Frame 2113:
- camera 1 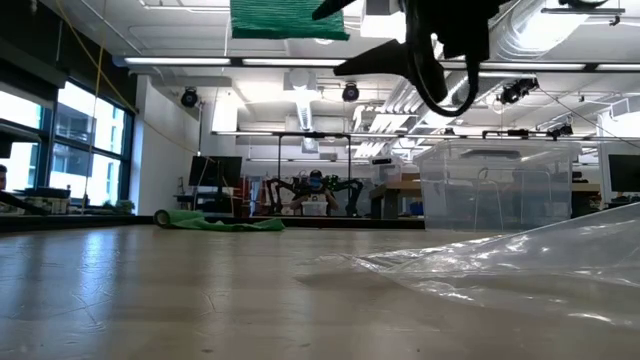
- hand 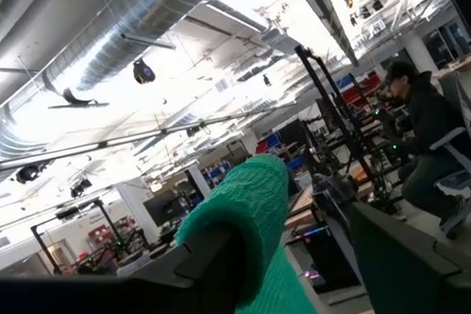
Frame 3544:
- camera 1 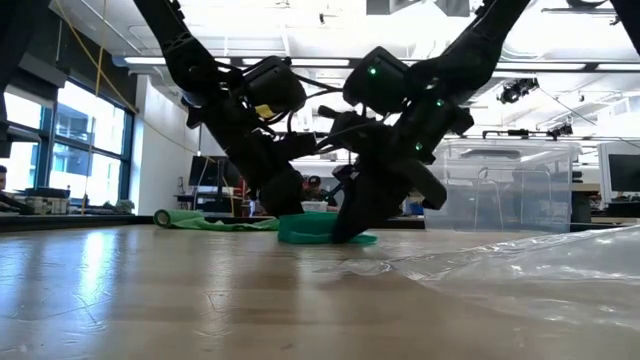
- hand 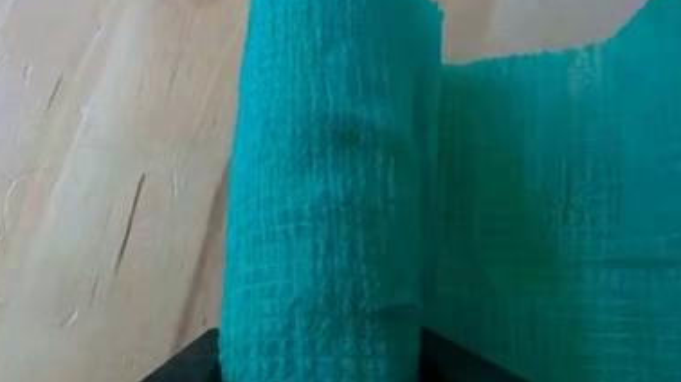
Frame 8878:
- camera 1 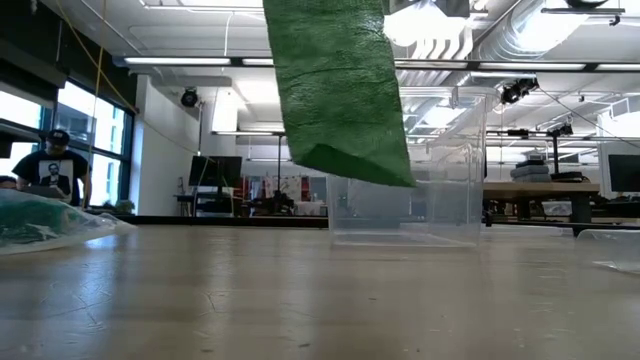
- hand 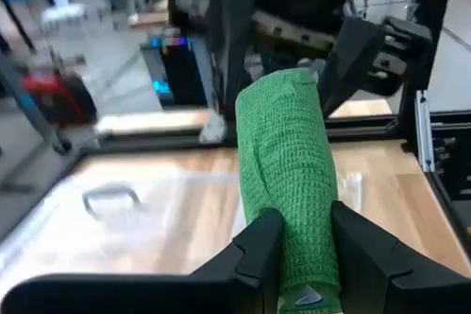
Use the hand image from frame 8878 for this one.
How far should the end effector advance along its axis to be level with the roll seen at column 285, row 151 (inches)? Around 0.6 inches forward.
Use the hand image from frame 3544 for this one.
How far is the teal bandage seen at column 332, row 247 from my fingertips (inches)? About 1.2 inches from the teal bandage seen at column 332, row 247.
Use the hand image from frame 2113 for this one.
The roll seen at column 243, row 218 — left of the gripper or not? yes
